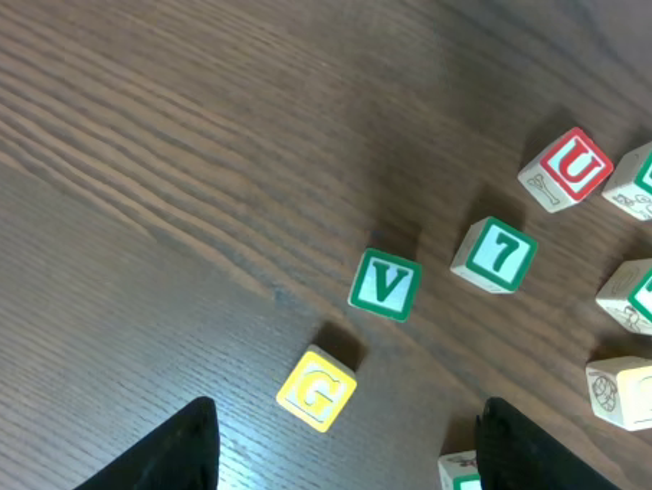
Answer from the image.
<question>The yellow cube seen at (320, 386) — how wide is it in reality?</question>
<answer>1.2 inches</answer>
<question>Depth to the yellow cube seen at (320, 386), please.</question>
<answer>9.0 inches</answer>
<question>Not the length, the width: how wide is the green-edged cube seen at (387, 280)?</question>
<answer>1.2 inches</answer>
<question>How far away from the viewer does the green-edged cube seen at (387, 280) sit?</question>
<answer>9.2 inches</answer>
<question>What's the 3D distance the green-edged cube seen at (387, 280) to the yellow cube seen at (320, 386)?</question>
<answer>2.4 inches</answer>
